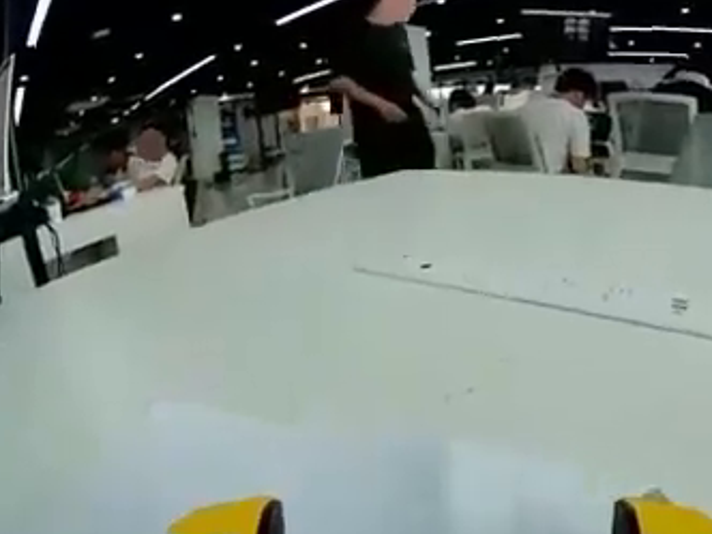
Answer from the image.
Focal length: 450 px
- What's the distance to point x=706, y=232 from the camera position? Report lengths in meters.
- Roughly 0.366m from the viewpoint.
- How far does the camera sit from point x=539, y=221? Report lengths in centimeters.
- Close to 47.0cm.
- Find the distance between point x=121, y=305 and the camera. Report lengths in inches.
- It's about 15.9in away.
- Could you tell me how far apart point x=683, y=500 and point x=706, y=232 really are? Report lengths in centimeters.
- Around 38.6cm, point to point.
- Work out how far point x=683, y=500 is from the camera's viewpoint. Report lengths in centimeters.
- Roughly 10.4cm.
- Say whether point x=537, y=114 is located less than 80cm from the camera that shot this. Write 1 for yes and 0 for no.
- 0
